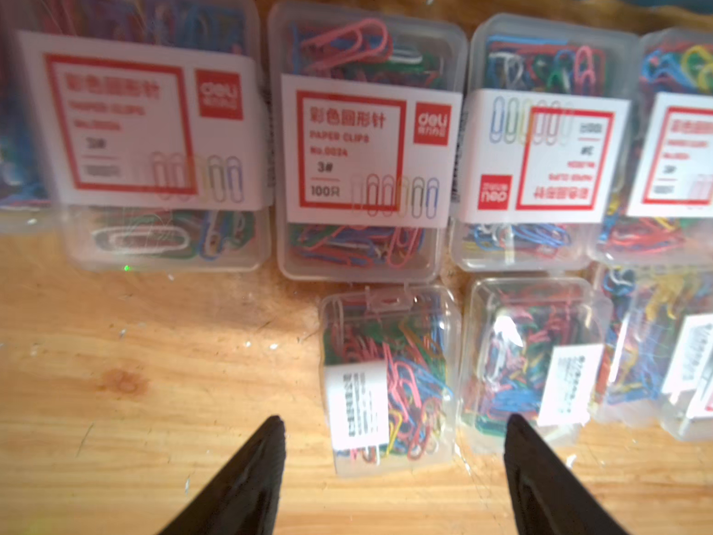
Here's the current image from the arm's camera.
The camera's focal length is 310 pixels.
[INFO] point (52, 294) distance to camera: 12 centimeters.
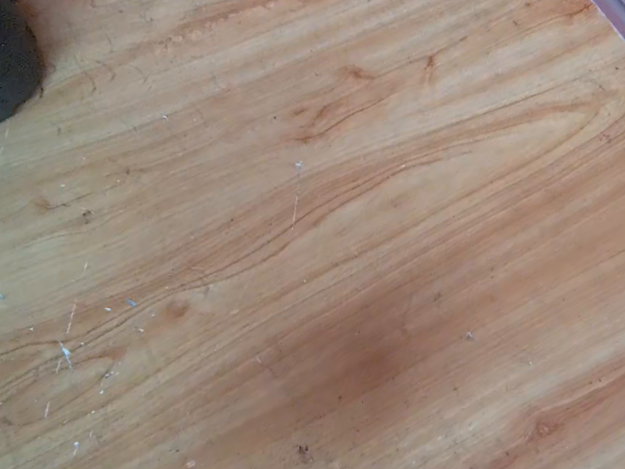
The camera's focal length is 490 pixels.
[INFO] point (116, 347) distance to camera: 22 centimeters.
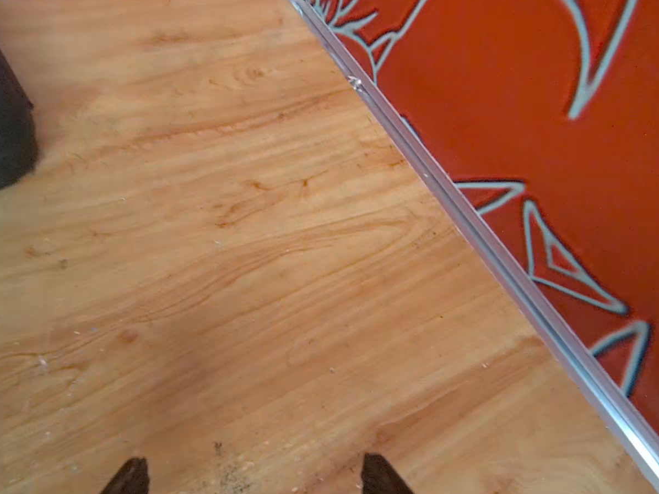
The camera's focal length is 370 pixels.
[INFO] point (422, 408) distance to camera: 24 centimeters.
